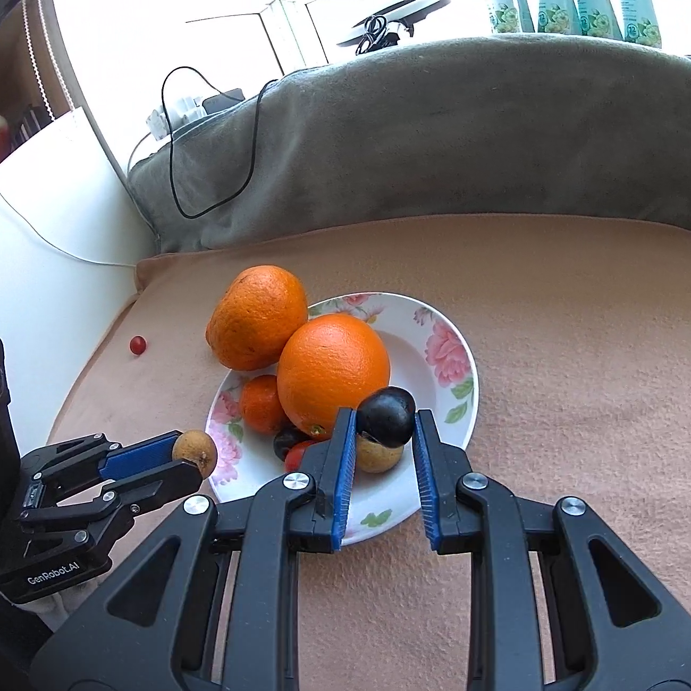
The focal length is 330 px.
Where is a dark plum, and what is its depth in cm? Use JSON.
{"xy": [385, 416], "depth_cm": 11.2}
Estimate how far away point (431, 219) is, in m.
0.315
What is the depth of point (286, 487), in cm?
7.5
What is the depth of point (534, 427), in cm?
16.5
